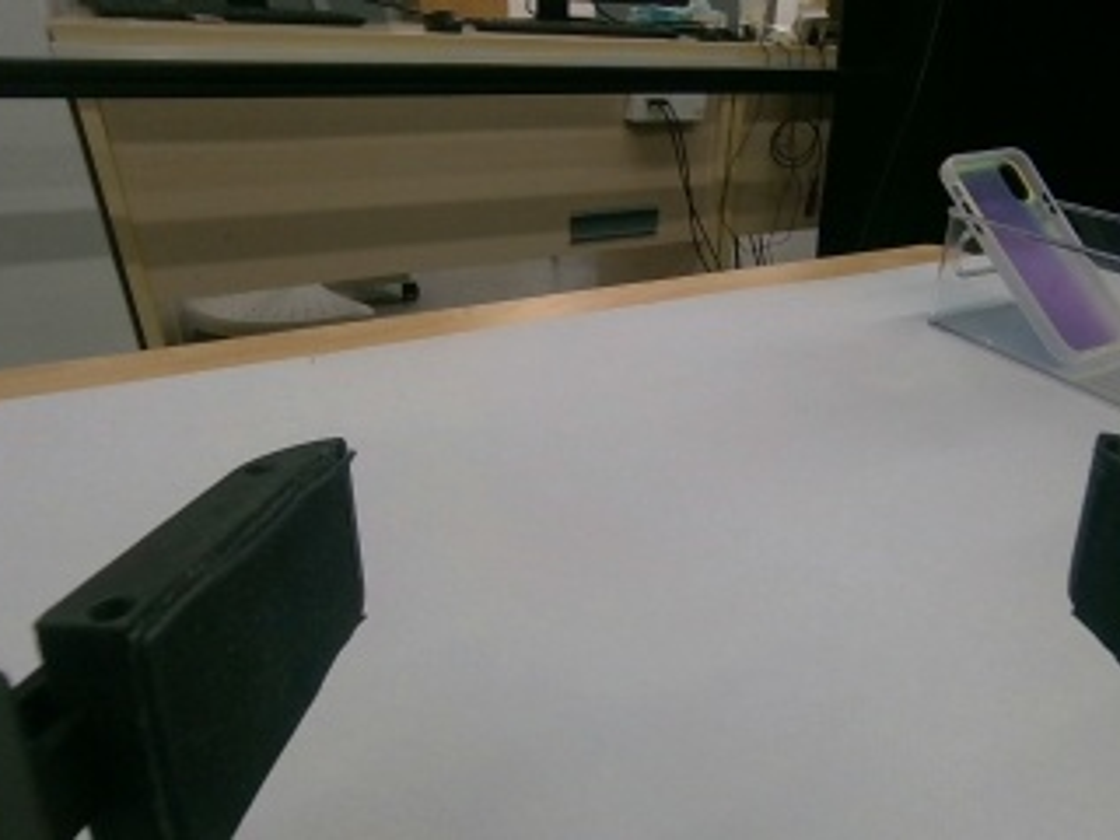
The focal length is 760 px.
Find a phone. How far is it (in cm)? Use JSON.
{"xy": [1016, 222], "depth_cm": 45.1}
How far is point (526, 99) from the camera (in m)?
1.40
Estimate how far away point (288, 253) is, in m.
1.33
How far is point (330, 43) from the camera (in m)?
1.22
